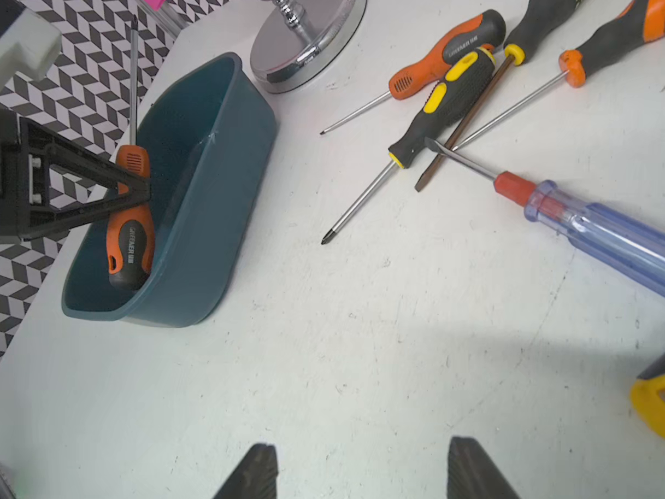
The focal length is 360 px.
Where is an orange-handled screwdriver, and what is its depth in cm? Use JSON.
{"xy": [481, 31], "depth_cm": 22.9}
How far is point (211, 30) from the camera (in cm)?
59.3
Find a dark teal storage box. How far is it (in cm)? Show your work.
Pixel: (218, 177)
Edge pixels: (128, 316), (247, 77)
Size in pixels = sqrt((247 - 128)^2 + (316 - 77)^2) = 267 px
Real size ≈ 20.2 cm
Distance = focal length * real size / size in pixels = 360 * 20.2 / 267 = 27.2 cm
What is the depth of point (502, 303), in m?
0.176
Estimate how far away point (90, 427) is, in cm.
31.7
